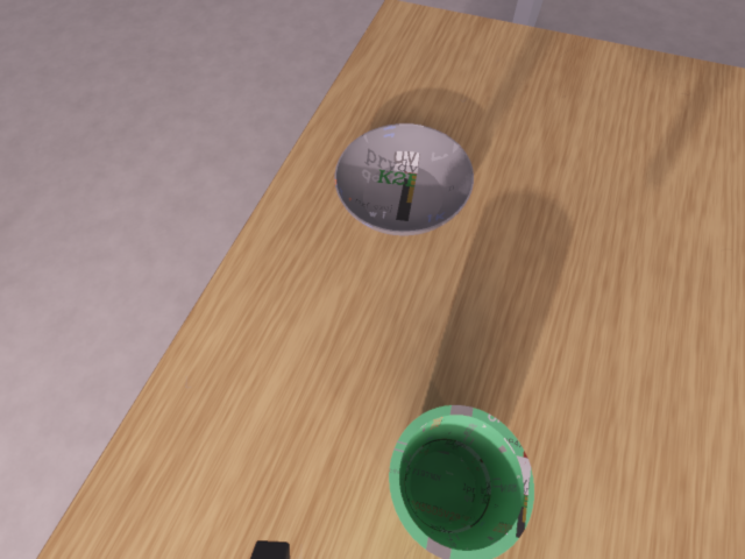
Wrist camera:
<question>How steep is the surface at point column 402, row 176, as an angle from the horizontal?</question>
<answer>about 0 deg</answer>
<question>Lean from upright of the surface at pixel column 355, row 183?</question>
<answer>about 45 deg</answer>
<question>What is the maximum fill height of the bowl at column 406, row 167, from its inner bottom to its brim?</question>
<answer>about 0.8 inches</answer>
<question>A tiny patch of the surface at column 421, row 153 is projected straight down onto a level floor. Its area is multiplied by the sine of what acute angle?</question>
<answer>about 44 deg</answer>
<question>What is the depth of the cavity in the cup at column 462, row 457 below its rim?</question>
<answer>about 2.5 inches</answer>
